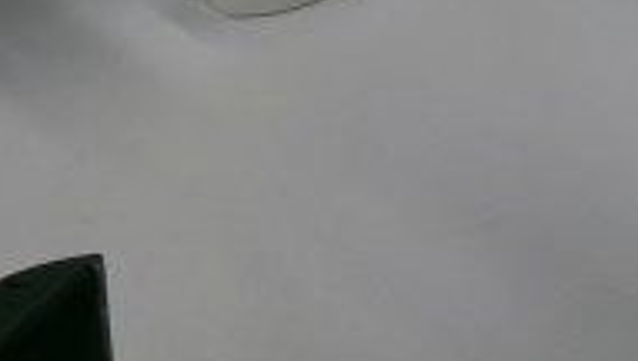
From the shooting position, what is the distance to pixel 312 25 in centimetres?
27.2

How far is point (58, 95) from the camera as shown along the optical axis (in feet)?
0.964

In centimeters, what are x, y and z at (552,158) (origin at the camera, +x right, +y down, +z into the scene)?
(6.5, -0.6, 19.6)

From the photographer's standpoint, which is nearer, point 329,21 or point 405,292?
point 405,292

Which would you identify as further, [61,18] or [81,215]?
[61,18]

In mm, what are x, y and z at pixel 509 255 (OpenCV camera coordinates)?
(49, 19, 181)

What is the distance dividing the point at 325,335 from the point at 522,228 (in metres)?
0.058

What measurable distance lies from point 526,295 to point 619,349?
2.5 centimetres

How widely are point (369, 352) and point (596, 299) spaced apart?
2.20 inches

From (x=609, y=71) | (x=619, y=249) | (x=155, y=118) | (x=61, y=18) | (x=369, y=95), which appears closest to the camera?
(x=619, y=249)

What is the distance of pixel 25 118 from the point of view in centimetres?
29.0

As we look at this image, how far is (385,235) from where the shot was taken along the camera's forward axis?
0.648ft

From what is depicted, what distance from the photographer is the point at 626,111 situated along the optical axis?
19.8 centimetres

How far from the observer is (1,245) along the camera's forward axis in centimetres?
24.5

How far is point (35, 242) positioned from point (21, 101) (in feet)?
0.266

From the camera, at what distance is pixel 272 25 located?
28.0cm

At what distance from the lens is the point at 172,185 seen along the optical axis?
23.8 centimetres

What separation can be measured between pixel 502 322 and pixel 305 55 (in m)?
0.131

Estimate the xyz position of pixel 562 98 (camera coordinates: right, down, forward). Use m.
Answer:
(0.072, -0.024, 0.209)

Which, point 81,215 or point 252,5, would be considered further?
point 252,5

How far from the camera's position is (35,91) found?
0.986ft

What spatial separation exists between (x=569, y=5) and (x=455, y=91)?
0.051 metres

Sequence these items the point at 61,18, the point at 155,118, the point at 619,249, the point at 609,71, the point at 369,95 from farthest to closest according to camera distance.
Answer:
the point at 61,18 > the point at 155,118 > the point at 369,95 > the point at 609,71 > the point at 619,249
